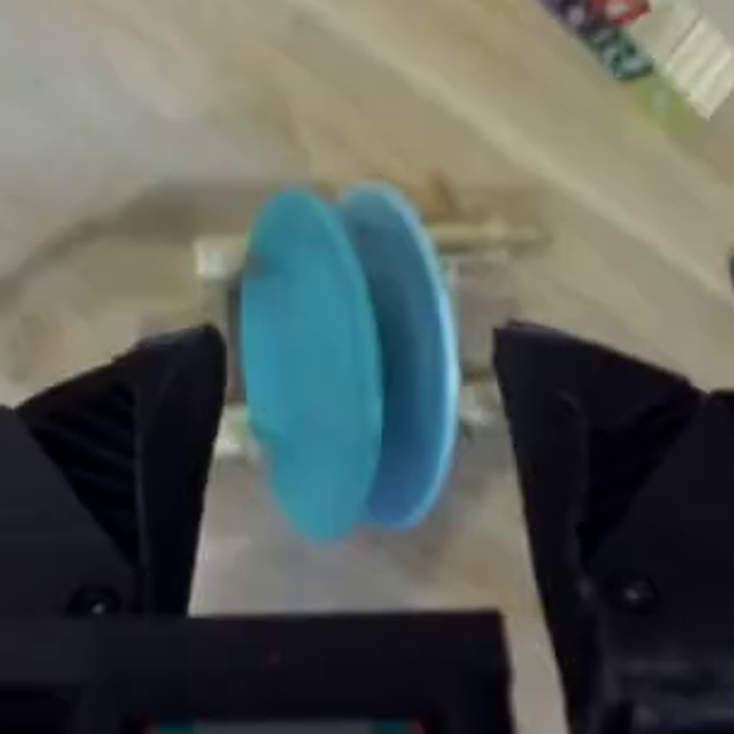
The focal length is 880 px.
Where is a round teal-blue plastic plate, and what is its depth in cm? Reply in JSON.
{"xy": [307, 315], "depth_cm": 27.8}
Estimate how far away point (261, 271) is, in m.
0.311
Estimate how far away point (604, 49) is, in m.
0.374
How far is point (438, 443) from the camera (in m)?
0.249
